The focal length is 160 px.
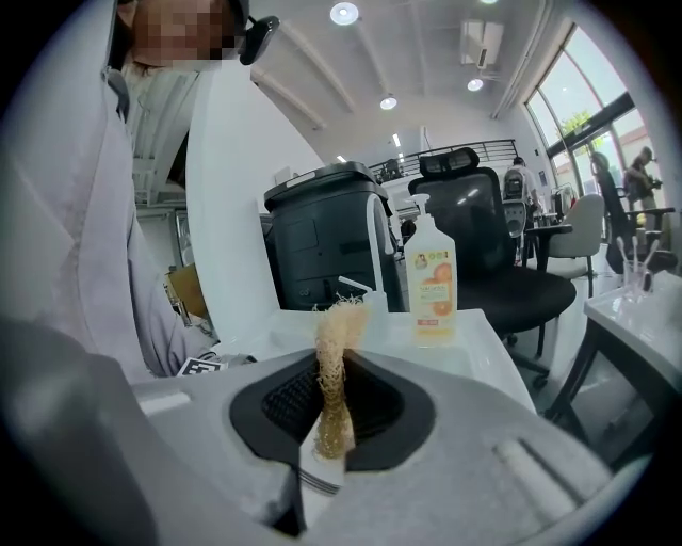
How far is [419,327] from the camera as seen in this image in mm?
310

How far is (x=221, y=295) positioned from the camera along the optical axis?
0.515 metres

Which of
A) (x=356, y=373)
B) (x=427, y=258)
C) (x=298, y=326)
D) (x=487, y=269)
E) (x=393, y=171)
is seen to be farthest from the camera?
(x=393, y=171)

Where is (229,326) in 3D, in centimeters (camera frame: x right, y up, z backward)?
(-42.7, -22.6, -54.8)

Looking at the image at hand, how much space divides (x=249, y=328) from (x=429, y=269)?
1.933 ft

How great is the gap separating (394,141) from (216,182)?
6.032 meters

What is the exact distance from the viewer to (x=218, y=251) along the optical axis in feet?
1.586

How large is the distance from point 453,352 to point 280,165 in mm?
2620

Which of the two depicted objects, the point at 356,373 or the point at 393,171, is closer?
the point at 356,373

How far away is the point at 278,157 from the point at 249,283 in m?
2.234

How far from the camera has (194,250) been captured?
0.554 meters

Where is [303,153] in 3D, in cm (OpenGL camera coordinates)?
(-60.9, 206.6, -245.3)

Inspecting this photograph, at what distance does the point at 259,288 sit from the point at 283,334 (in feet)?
0.781

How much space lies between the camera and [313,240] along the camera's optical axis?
0.652 metres

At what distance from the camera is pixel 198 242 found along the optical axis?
20.64 inches

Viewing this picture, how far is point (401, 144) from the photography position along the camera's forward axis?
443.2 cm

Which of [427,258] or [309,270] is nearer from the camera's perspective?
[427,258]

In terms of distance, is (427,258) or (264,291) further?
(264,291)

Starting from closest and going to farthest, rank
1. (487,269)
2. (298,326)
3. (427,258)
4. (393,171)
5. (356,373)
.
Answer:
(356,373) → (427,258) → (298,326) → (487,269) → (393,171)

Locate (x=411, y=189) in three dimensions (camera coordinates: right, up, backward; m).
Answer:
(0.427, 0.463, -0.821)

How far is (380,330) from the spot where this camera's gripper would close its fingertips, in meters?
0.289

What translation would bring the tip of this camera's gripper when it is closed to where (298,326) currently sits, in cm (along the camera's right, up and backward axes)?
(-12.2, -13.8, -40.5)

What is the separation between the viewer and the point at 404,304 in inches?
27.29

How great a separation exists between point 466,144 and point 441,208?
5.450m

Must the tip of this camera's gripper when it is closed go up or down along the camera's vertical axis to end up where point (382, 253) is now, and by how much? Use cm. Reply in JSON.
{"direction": "up", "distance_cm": 11.7}

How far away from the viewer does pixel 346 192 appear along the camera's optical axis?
0.588m

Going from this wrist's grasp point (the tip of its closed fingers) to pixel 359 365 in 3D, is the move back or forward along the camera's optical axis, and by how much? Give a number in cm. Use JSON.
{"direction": "back", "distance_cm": 2.2}
